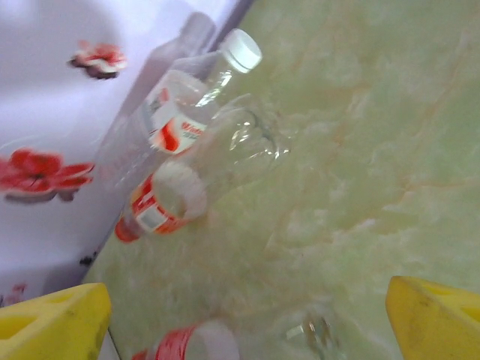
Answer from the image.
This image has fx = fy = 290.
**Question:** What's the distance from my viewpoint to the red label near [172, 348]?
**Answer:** About 249 mm.

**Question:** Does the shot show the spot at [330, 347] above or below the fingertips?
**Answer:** The spot at [330, 347] appears below the fingertips in the shot.

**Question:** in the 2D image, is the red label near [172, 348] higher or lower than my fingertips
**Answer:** The red label near [172, 348] is lower in the 2D image.

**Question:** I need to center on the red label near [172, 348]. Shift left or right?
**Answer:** Left!

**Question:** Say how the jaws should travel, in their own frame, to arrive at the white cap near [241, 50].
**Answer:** 3 mm to the left, 69 mm up and 181 mm forward, relative to the hand.

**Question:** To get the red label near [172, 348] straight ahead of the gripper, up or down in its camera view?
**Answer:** Move down in the image.

